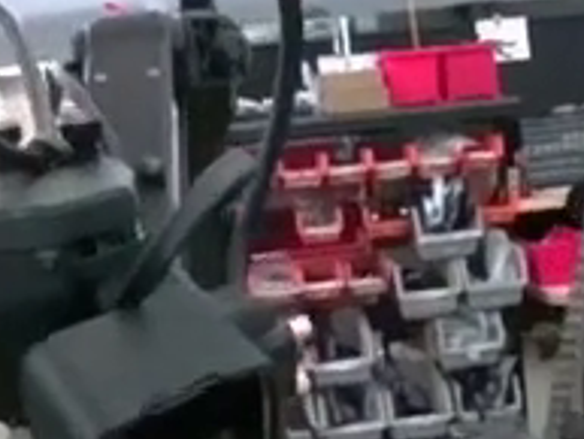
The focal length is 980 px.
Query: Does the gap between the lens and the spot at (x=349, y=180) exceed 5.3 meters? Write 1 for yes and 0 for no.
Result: 0
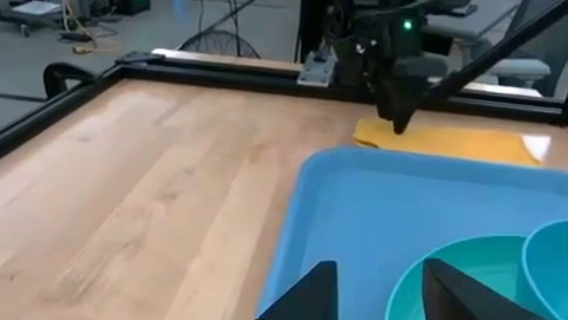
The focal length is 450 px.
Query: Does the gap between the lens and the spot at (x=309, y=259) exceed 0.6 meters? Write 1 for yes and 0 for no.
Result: 0
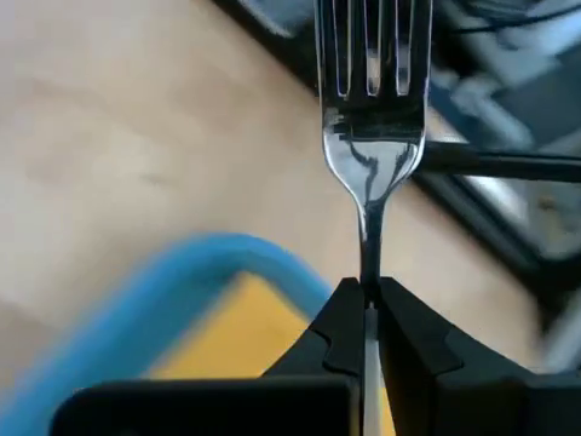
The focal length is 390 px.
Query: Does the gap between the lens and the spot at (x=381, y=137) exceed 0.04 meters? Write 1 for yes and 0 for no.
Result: 1
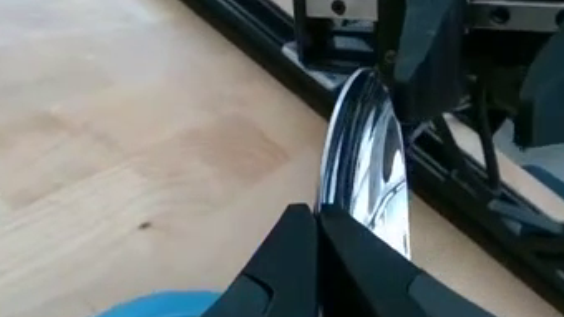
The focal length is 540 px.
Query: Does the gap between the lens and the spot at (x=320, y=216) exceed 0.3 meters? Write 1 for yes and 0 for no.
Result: 0
